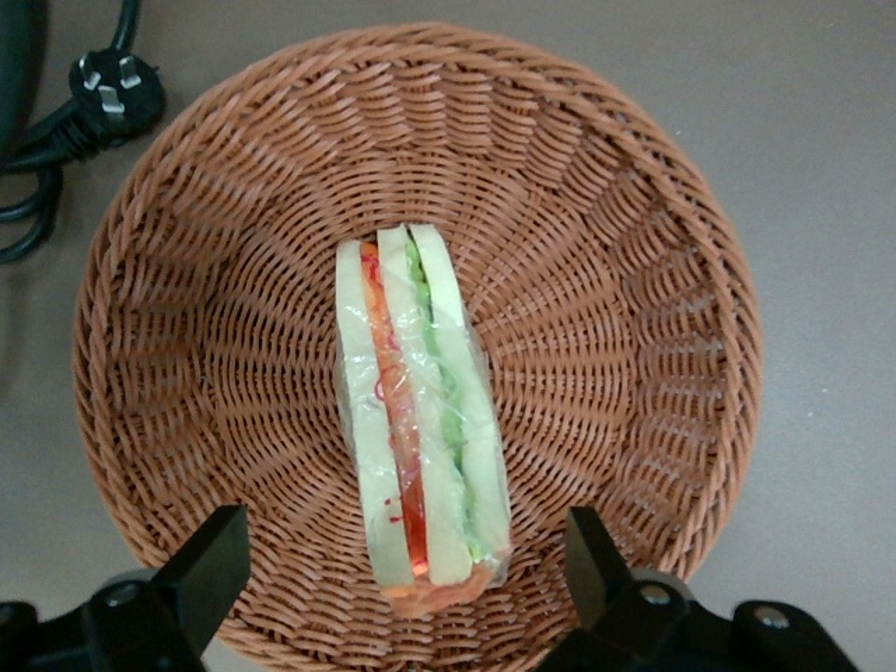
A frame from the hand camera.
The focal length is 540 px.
Operator: the fingertips are the origin. camera axes are x right, y down, z forward. where is the sandwich, in inches?
Robot: 0.0, -1.3, 1.1
